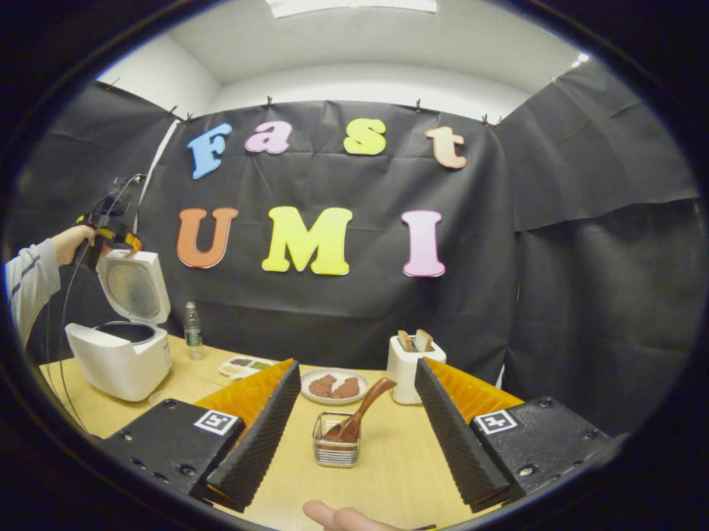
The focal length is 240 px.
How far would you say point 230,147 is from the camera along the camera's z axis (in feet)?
3.04

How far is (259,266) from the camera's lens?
898 mm

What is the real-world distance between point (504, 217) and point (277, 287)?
101.0 centimetres

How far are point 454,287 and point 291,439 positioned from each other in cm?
79.8

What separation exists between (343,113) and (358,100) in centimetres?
17.0

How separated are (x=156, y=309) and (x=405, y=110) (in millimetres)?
1434

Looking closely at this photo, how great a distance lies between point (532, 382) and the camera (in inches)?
23.19

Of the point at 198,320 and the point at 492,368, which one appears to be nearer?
the point at 198,320

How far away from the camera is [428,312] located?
862 millimetres

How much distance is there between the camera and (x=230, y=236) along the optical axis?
0.89m

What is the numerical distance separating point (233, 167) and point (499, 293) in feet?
4.36

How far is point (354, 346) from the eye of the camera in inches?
33.82

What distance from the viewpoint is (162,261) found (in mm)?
818

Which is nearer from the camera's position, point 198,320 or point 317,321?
point 198,320

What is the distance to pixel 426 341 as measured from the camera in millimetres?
575

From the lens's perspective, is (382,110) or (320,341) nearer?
(320,341)

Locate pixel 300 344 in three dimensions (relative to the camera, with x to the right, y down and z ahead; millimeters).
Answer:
(-214, 353, 864)

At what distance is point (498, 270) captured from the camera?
837mm

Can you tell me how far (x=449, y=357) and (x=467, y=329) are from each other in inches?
5.90

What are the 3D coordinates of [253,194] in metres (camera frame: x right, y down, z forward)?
(-0.441, -0.356, 0.928)

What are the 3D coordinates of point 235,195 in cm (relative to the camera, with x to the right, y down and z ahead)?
(-52.2, -34.9, 90.2)
